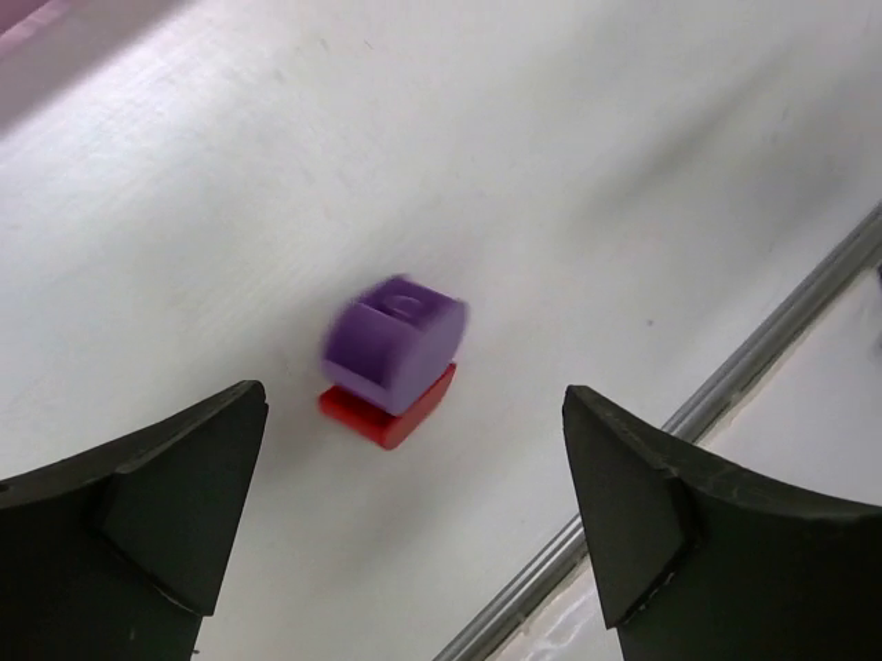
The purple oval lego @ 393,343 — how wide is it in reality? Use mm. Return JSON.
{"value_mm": 50}
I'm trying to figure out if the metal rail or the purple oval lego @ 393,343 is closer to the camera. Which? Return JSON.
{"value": "purple oval lego"}
